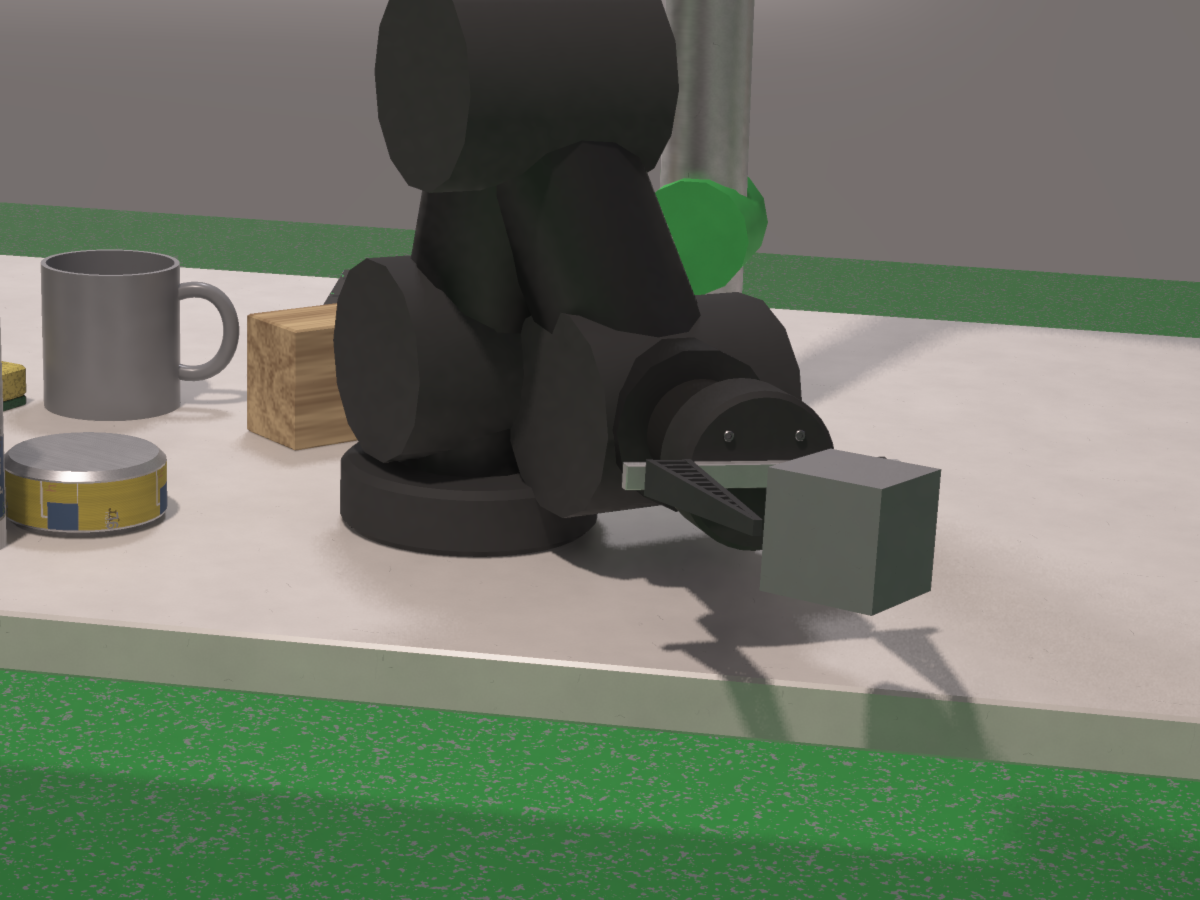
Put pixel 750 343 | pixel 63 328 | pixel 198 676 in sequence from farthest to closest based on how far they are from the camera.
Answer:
pixel 63 328 > pixel 750 343 > pixel 198 676

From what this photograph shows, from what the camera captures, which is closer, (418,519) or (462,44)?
(462,44)

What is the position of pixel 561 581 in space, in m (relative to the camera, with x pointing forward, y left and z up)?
(1.161, 0.019, -0.065)

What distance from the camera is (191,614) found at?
1.09 m

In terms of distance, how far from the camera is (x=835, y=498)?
92.1 cm

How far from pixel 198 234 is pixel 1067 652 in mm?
4761

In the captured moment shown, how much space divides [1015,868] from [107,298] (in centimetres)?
136.4

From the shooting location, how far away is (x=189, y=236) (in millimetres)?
5630

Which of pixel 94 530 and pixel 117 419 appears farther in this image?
pixel 117 419

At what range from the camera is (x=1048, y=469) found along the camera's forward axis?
139.8 centimetres

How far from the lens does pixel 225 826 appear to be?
2446mm

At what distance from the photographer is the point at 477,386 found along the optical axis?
117.7 centimetres

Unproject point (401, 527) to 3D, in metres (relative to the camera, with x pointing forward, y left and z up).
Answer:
(1.192, 0.101, -0.040)

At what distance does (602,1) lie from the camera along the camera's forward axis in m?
1.12

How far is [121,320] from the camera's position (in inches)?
55.19

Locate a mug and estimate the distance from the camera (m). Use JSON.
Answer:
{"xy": [121, 334], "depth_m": 1.404}

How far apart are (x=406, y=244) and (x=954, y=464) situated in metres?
4.33

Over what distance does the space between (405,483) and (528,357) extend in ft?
0.30

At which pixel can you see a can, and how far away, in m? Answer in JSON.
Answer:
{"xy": [85, 484], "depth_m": 1.185}
